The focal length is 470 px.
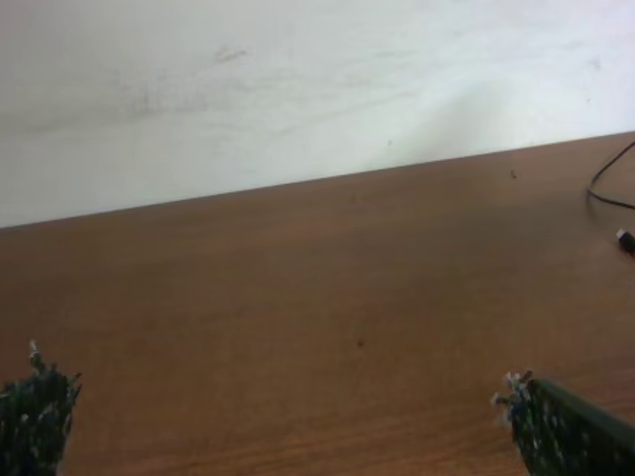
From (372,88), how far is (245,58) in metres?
0.159

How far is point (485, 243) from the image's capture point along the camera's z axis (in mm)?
450

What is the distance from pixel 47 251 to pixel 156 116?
0.677 ft

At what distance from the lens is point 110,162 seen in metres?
0.594

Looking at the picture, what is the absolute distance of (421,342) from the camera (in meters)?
0.346

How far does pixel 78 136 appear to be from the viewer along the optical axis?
573 millimetres

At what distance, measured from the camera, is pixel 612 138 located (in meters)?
0.633

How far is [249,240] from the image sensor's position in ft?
1.653

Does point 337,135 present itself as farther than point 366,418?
Yes

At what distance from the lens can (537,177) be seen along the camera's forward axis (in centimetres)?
55.6

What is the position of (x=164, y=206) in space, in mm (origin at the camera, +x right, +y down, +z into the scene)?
(-202, -42, 613)

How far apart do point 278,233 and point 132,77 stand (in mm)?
259

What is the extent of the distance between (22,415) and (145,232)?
0.504 metres

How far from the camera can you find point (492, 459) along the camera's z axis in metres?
0.263

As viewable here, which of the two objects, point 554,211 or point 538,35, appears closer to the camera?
point 554,211

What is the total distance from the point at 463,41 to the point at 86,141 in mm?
480

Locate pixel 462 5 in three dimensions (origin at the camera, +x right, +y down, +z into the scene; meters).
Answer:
(0.168, -0.271, 0.547)

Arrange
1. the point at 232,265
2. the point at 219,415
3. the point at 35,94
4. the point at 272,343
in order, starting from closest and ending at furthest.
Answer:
the point at 219,415 < the point at 272,343 < the point at 232,265 < the point at 35,94

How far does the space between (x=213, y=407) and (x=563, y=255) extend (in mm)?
321

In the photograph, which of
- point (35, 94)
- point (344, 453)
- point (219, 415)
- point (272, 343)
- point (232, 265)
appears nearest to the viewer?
point (344, 453)

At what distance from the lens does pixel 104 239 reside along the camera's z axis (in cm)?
54.8

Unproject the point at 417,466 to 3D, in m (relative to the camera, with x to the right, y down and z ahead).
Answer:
(0.056, 0.128, 0.264)

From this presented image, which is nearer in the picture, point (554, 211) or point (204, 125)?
point (554, 211)
